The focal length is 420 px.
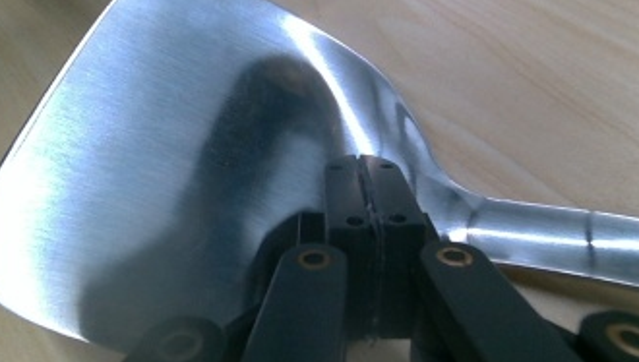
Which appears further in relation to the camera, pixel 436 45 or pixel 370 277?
pixel 436 45

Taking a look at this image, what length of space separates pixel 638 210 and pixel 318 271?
0.094 metres

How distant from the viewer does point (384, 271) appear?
2.95 inches

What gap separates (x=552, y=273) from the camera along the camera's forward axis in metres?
0.088

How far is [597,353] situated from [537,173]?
0.071 metres

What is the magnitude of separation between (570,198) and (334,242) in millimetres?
75

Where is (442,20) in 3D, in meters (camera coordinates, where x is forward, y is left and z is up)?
(0.149, -0.044, 0.058)

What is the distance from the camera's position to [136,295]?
0.087m

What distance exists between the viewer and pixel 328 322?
56 mm

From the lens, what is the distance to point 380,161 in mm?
95

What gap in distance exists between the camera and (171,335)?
5.7 cm

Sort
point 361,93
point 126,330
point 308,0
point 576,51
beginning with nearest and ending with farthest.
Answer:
1. point 126,330
2. point 361,93
3. point 576,51
4. point 308,0

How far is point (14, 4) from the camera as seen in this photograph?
182 millimetres

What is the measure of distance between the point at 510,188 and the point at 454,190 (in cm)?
2.9

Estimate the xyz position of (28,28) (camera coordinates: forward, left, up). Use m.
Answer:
(0.173, 0.122, 0.064)

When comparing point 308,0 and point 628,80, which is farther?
point 308,0

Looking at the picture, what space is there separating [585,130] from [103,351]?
14.1cm

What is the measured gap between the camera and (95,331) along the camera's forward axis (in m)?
0.086

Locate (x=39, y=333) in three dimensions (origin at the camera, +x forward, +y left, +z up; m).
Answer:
(0.111, 0.073, -0.040)

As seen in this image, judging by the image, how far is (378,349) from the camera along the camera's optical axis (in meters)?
0.090

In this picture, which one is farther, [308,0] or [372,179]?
[308,0]

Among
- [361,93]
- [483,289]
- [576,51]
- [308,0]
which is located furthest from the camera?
[308,0]

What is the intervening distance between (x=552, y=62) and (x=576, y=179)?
43mm
